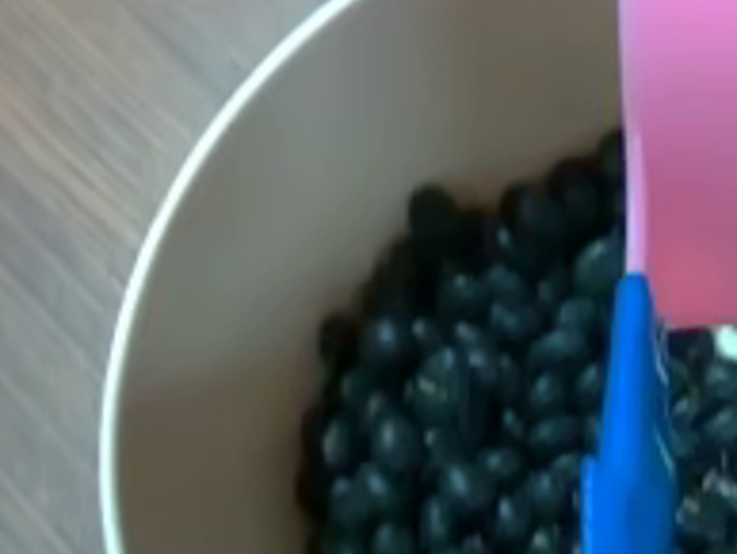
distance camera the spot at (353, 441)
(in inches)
Measured from the camera, the spot at (353, 441) is 8.1 inches away.
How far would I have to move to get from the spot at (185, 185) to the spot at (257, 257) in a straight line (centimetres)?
A straight line from the spot at (185, 185) to the spot at (257, 257) would be 1.9 centimetres long.
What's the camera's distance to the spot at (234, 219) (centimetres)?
Measured from the camera, the spot at (234, 219) is 20.0 centimetres away.
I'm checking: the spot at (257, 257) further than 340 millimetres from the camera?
No.
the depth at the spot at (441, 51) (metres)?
The spot at (441, 51) sits 0.212 metres from the camera.
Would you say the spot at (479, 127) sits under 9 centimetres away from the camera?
No.
